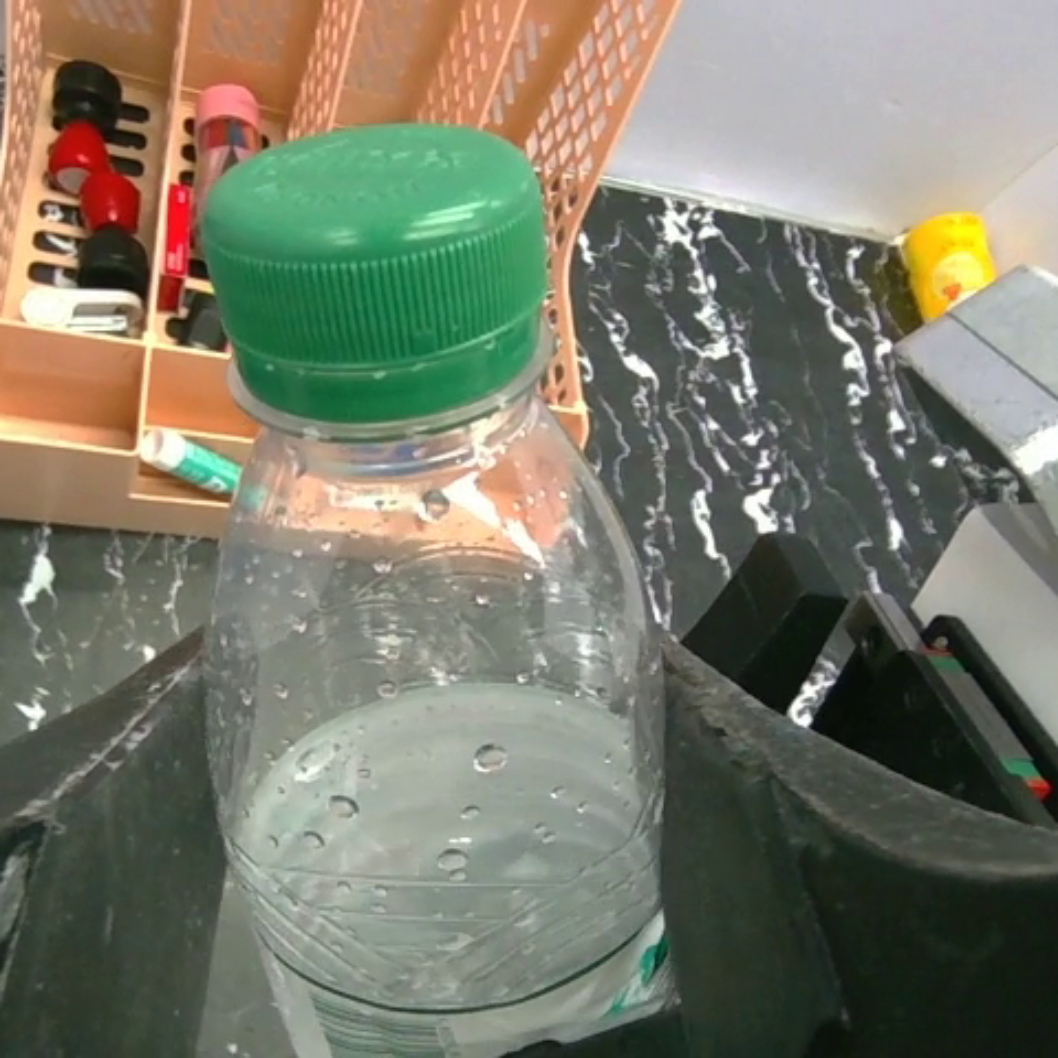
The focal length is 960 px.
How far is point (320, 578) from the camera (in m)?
0.109
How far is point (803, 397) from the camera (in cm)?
75.3
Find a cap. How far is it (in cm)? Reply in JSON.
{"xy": [371, 230], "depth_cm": 8.7}
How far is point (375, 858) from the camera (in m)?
0.117
